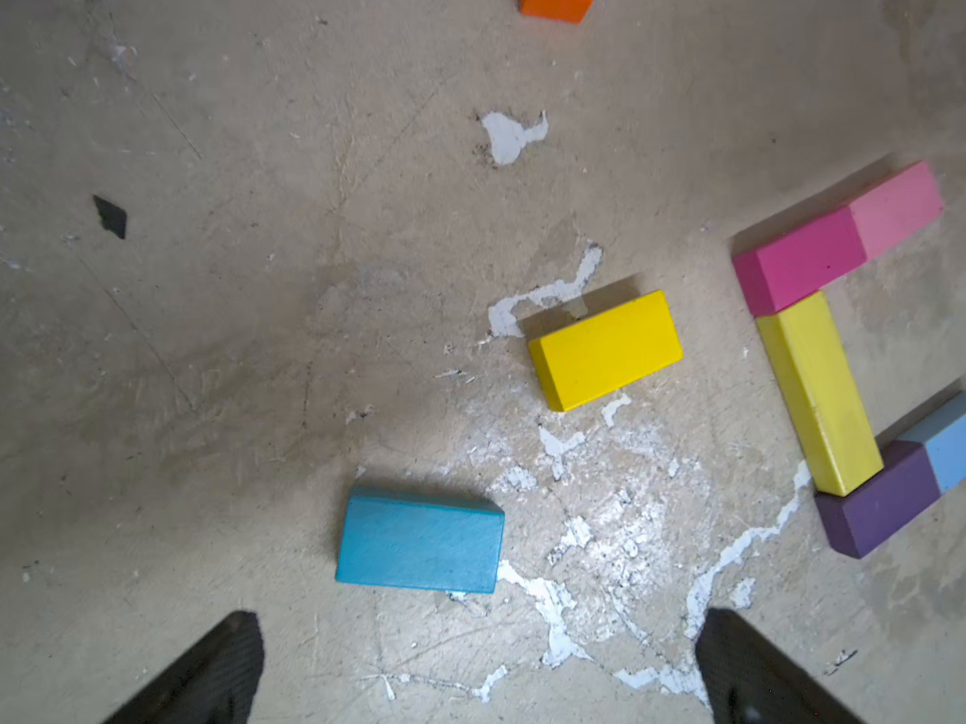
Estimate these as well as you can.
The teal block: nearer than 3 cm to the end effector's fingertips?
No
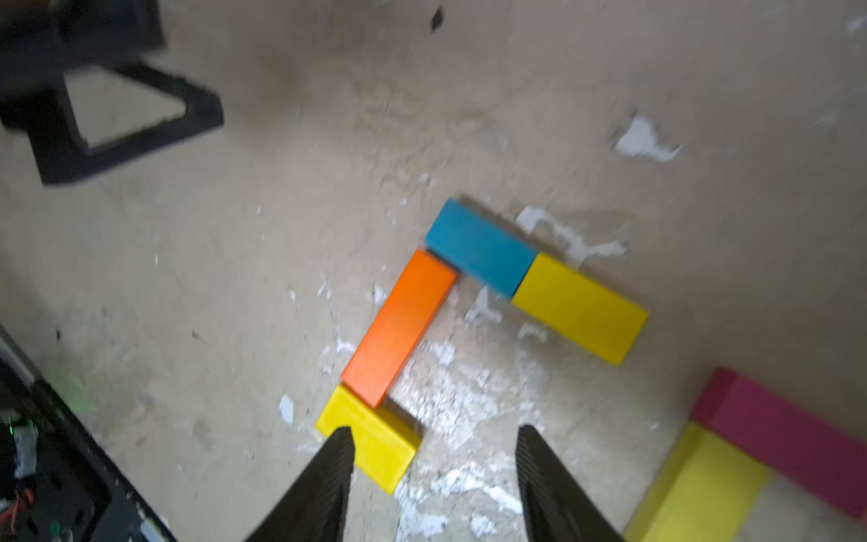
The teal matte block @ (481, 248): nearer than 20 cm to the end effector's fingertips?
Yes
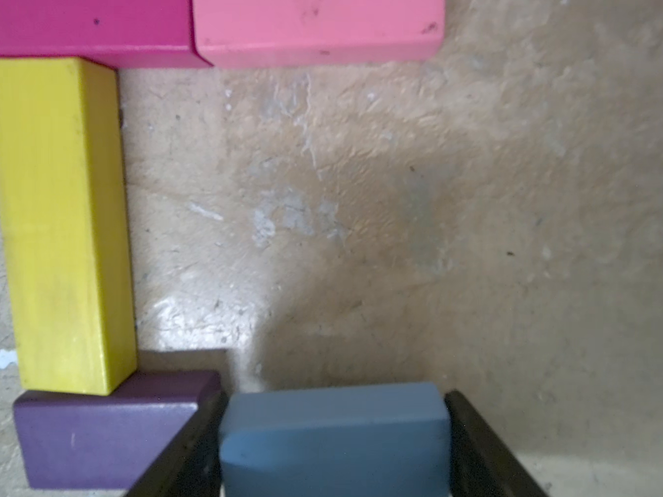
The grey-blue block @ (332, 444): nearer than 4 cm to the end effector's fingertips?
Yes
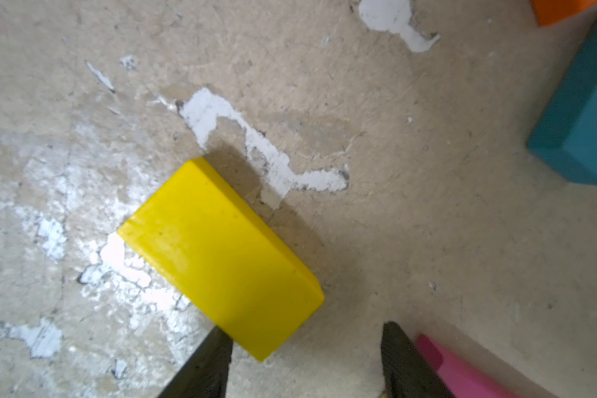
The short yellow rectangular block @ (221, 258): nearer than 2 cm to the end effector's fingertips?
No
